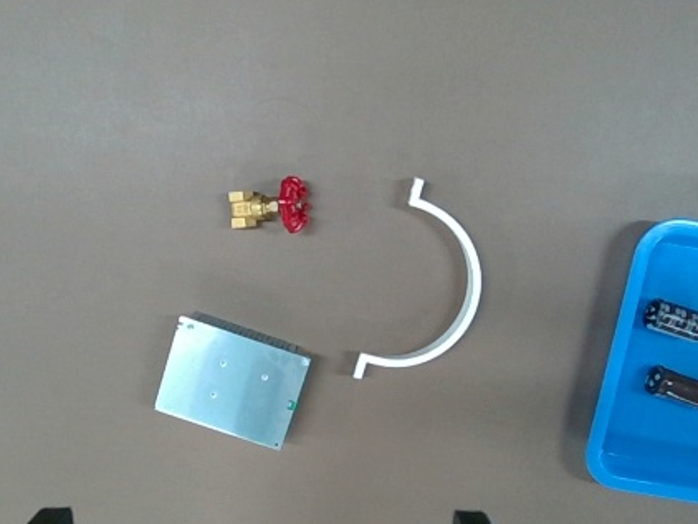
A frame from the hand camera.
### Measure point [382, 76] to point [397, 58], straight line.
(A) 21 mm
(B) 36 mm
(A)

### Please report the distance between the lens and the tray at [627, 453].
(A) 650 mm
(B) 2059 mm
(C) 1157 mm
(A)

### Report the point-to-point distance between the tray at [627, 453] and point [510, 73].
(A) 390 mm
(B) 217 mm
(A)

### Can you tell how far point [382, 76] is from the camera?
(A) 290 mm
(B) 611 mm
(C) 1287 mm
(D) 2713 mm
(B)

